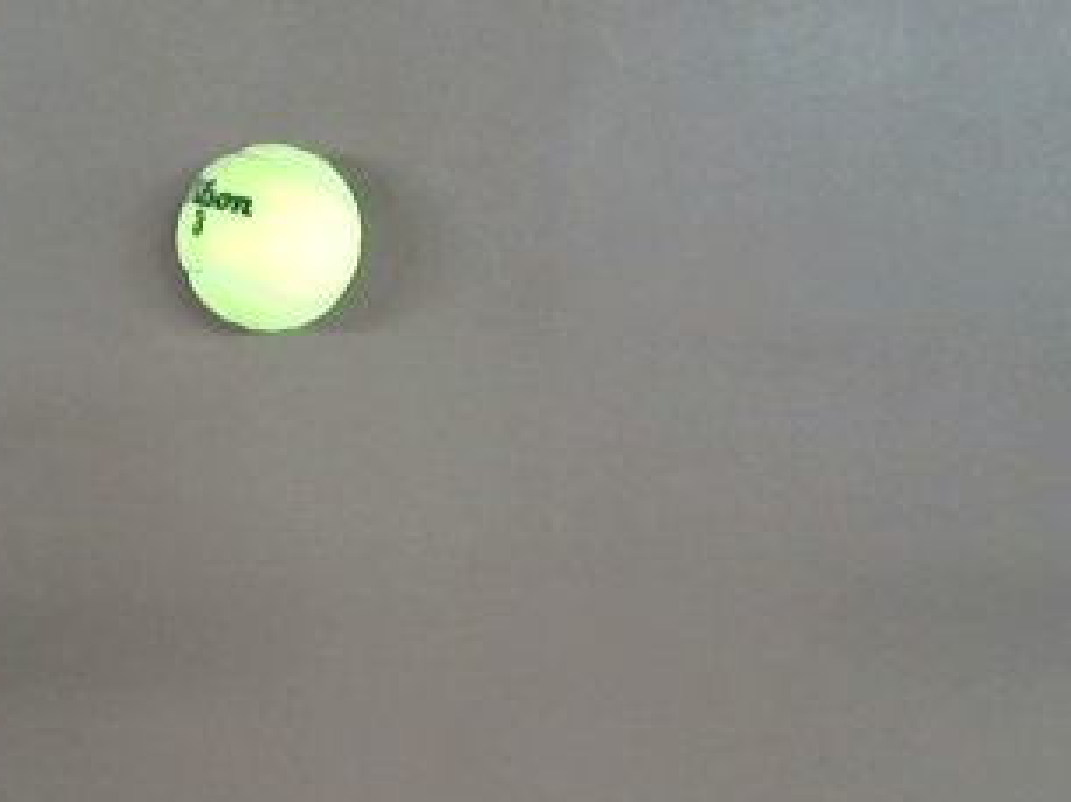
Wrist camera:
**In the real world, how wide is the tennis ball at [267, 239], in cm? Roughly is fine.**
7

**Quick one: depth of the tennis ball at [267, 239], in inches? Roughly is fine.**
19

